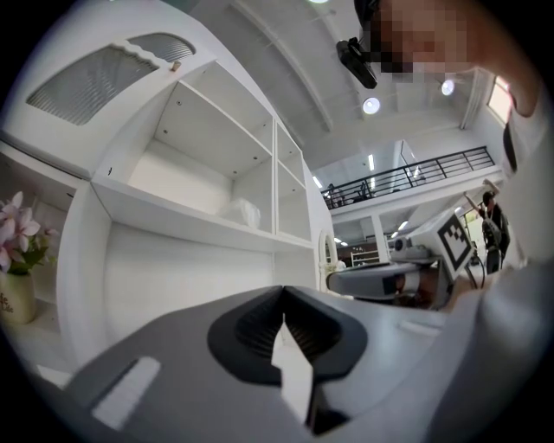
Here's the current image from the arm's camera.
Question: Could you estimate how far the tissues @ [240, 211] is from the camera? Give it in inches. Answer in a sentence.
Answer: The distance between the lens and the tissues @ [240, 211] is 11.6 in.

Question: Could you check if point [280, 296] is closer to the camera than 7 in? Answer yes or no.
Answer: yes

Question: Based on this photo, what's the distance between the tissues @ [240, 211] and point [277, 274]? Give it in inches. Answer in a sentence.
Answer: Taking depth into account, the tissues @ [240, 211] and point [277, 274] are 19.3 in apart.

